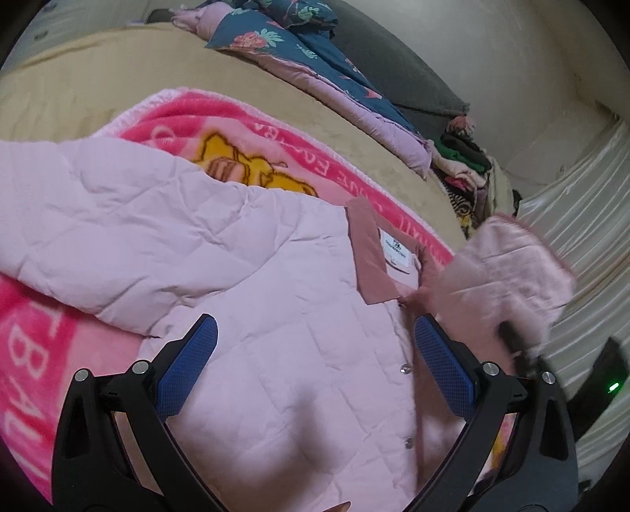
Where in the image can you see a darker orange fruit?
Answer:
not visible
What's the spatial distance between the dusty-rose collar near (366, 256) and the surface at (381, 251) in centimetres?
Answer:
3.4 centimetres
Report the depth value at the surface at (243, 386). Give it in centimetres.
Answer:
15.1 centimetres
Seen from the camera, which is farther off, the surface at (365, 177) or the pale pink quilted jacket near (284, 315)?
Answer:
the surface at (365, 177)
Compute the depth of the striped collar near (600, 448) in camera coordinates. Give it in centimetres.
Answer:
striped collar not found
